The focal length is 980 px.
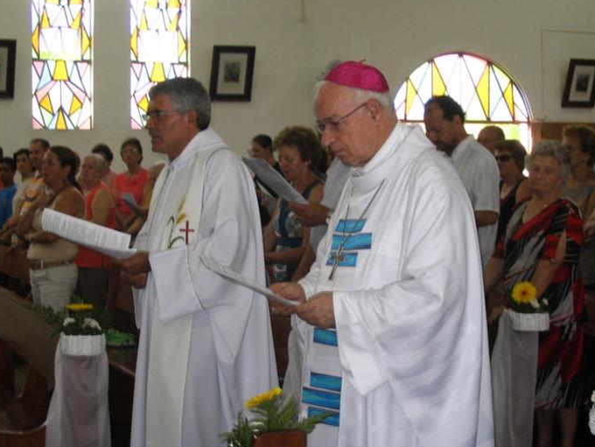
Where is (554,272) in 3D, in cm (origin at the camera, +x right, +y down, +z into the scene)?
(133, 25, 505)

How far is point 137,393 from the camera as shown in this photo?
13.5 ft

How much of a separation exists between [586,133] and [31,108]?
23.9 feet

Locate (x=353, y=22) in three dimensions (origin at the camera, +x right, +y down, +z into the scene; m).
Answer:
(0.75, -2.65, 12.88)

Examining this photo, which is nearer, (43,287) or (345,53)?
(43,287)

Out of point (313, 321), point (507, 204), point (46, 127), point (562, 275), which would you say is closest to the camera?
point (313, 321)

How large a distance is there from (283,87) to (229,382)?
9.00m

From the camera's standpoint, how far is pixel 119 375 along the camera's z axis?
216 inches

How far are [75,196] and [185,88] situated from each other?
3.17 m

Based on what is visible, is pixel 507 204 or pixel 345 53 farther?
pixel 345 53

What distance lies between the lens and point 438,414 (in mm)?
2778

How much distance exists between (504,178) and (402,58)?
6530 millimetres

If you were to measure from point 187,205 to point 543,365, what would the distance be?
219 cm

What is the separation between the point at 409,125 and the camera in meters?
3.12

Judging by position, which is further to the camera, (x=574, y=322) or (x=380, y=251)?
(x=574, y=322)

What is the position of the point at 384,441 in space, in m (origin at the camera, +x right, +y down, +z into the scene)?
(0.25, 0.62, 2.81)

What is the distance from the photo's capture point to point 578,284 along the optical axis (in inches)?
204

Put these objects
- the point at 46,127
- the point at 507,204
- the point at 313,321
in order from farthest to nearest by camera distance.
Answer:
the point at 46,127
the point at 507,204
the point at 313,321

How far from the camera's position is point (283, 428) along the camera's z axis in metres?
2.28

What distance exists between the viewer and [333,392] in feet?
9.76

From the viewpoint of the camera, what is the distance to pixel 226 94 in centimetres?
1239

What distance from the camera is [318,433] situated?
3.03 meters

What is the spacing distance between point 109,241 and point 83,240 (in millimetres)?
101
